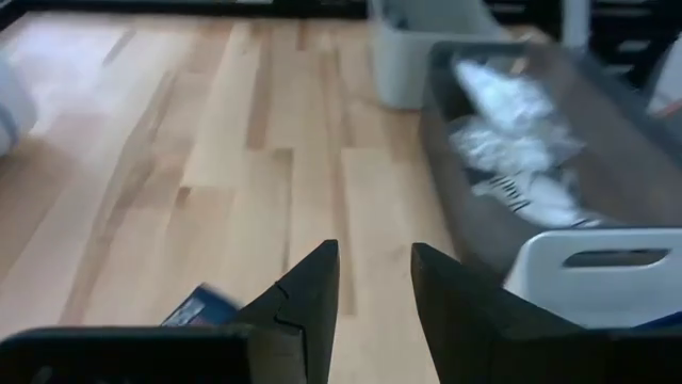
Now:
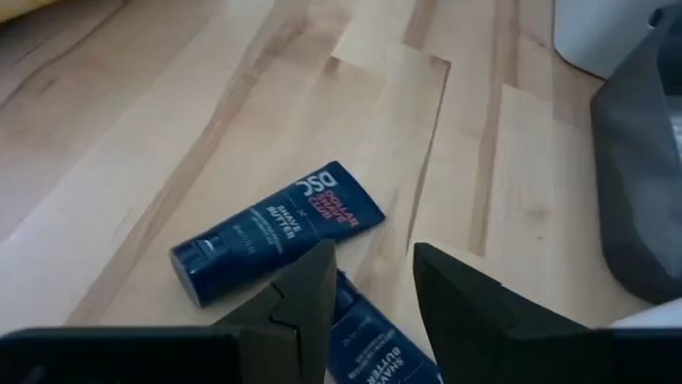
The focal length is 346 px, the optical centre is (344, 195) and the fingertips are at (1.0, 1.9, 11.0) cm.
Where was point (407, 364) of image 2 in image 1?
out of view
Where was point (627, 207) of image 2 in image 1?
[459, 219]
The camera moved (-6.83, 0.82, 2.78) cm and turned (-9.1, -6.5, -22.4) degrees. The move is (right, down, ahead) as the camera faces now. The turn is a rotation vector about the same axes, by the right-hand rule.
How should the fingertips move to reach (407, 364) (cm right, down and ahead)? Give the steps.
Match in image 1: out of view, so can't triangulate
Estimated depth ≈ 14.4 cm
Right of the camera = (x - centre x) × depth / focal length = (407 - 344) × 14.4 / 346 = 2.6 cm
Down from the camera = (y - centre y) × depth / focal length = (364 - 195) × 14.4 / 346 = 7.0 cm
From the fingertips = (right, down, depth) - fingertips = (2.6, 7.0, 14.4) - (1.0, 1.9, 11.0) = (1.6, 5.1, 3.4) cm
Would the fingertips close on that exact spot? no
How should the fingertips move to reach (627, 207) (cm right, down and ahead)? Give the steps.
Match in image 1: (459, 219)
Lens distortion: small
Without the rotation = (459, 219) rotated by (9.1, 6.5, 22.4) degrees = (494, 216)
Parallax in x = 494 - 627 = -133 px
Pixels from centre = 494 - 344 = 150 px
Depth = (focal length × move right - pixels from centre × move ahead) / parallax = (346 × (-6.83) - 150 × 2.78) / (-133) = (-2363.18 - 417) / (-133) = -2780.18 / (-133) = 20.9 cm
Right of the camera ≈ 17.3 cm
Down from the camera ≈ 0.7 cm
From the fingertips = (right, down, depth) - fingertips = (17.3, 0.7, 20.9) - (1.0, 1.9, 11.0) = (16.3, -1.2, 9.9) cm
Would the fingertips close on that exact spot? no
